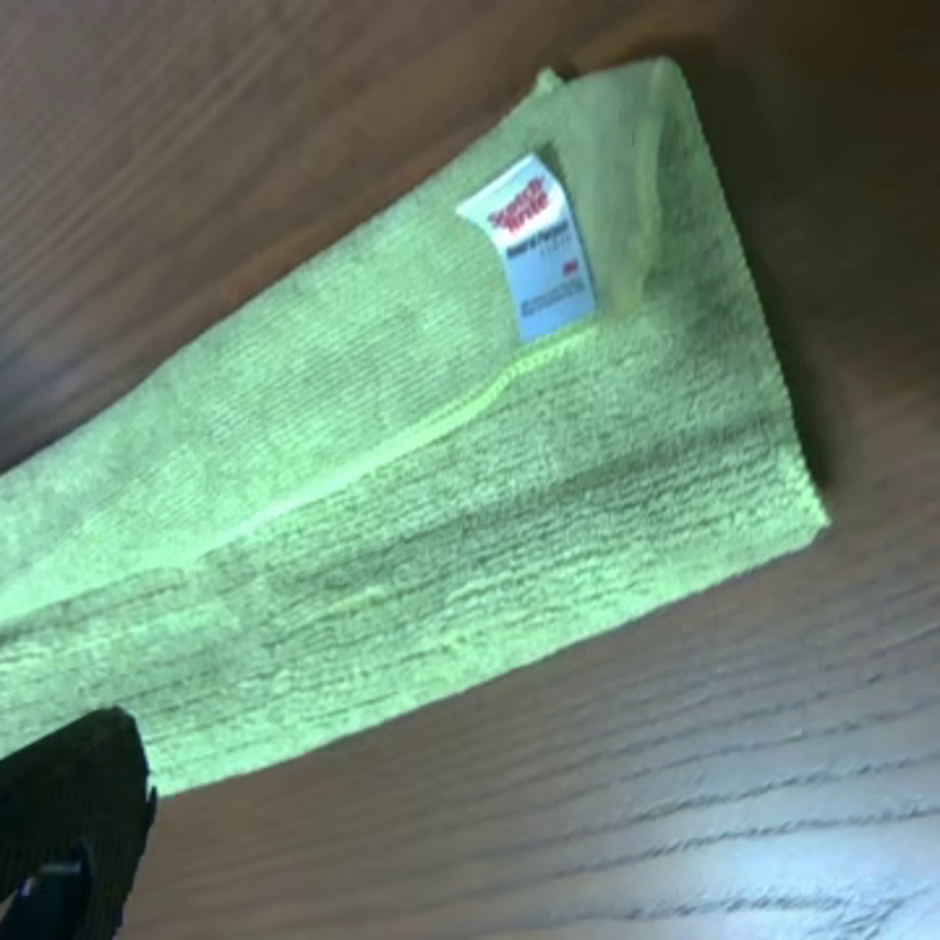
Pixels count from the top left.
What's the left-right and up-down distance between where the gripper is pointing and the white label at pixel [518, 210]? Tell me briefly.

About 1 centimeter to the left and 4 centimeters up.

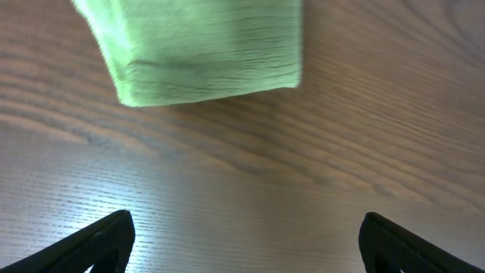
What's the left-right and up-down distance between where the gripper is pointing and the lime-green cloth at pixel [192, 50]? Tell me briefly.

About 4 centimeters to the left and 5 centimeters up.

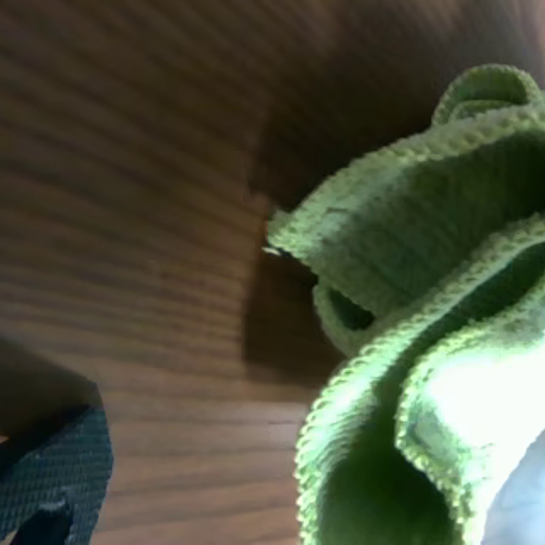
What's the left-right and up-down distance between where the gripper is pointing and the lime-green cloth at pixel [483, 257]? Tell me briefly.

About 2 centimeters to the right and 3 centimeters up.

